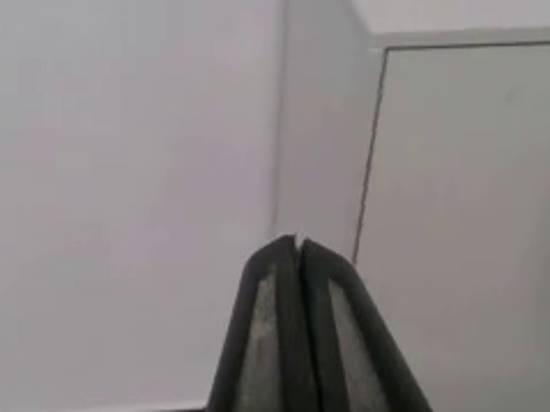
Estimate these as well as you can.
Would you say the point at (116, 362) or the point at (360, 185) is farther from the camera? the point at (116, 362)
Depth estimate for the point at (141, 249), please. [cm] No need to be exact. about 96 centimeters
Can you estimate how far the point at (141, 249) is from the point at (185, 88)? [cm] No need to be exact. about 24 centimeters
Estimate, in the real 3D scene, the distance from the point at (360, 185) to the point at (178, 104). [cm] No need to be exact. about 33 centimeters
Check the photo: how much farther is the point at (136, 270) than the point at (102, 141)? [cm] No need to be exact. about 13 centimeters
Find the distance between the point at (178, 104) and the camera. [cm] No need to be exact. about 84 centimeters
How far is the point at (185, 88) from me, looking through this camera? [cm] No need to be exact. about 83 centimeters
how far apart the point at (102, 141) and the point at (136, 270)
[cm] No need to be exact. about 20 centimeters
